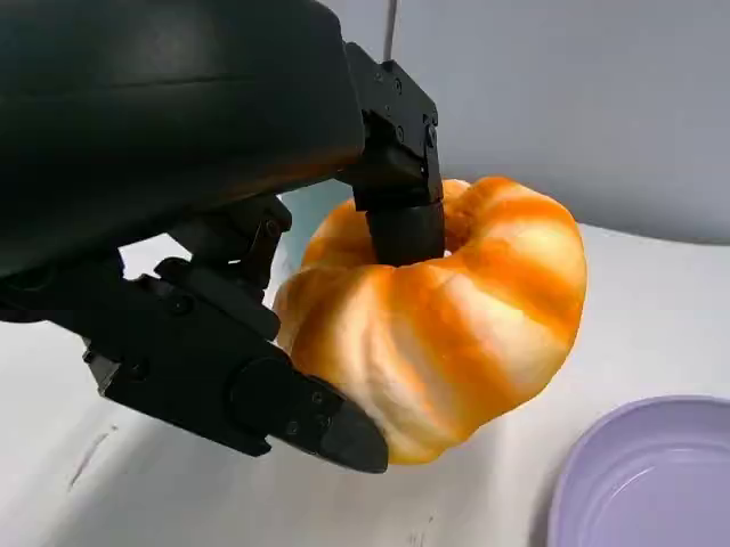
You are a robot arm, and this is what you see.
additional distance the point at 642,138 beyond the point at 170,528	17.6 cm.
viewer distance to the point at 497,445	21.2 cm.
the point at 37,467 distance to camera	18.4 cm.
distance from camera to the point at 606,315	29.2 cm.
